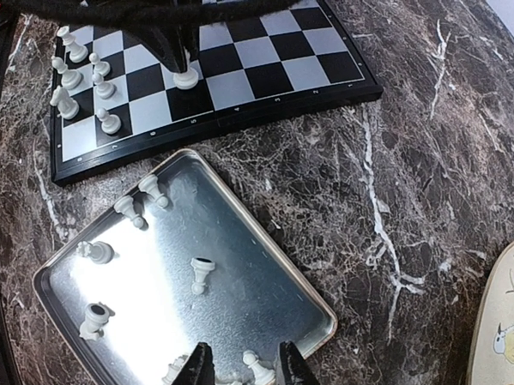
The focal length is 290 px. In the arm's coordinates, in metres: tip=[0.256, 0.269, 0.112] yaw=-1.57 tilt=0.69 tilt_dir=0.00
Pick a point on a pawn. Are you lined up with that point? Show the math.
Pawn: pixel (105, 87)
Going straight down, the gripper lands at: (244, 318)
Offset right in the picture ≈ -0.113 m
Offset up in the picture ≈ 0.173 m
Picture right, in the arm's axes = (cos(yaw), sin(yaw)) = (cos(-1.57), sin(-1.57)) = (0.001, -1.000)
Picture up, in the arm's axes = (-sin(yaw), cos(yaw)) = (1.000, 0.001)
Move = offset right × picture right + offset up × picture up = -0.113 × (0.001, -1.000) + 0.173 × (1.000, 0.001) = (0.173, 0.113) m
Goal = tip + move = (0.256, 0.269) + (0.173, 0.113) = (0.429, 0.382) m
Distance to move = √(0.173² + 0.113²) = 0.207 m
Lined up (within 0.02 m)? 0.207 ≥ 0.02, so no
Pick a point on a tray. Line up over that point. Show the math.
Tray: pixel (257, 303)
Going straight down, the gripper lands at: (244, 318)
Offset right in the picture ≈ 0.009 m
Offset up in the picture ≈ 0.010 m
Picture right, in the arm's axes = (cos(yaw), sin(yaw)) = (cos(-1.57), sin(-1.57)) = (0.001, -1.000)
Picture up, in the arm's axes = (-sin(yaw), cos(yaw)) = (1.000, 0.001)
Move = offset right × picture right + offset up × picture up = 0.009 × (0.001, -1.000) + 0.010 × (1.000, 0.001) = (0.010, -0.009) m
Goal = tip + move = (0.256, 0.269) + (0.010, -0.009) = (0.266, 0.260) m
Distance to move = √(0.010² + (-0.009)²) = 0.013 m
Lined up before moving (within 0.02 m)? 0.013 < 0.02, so yes
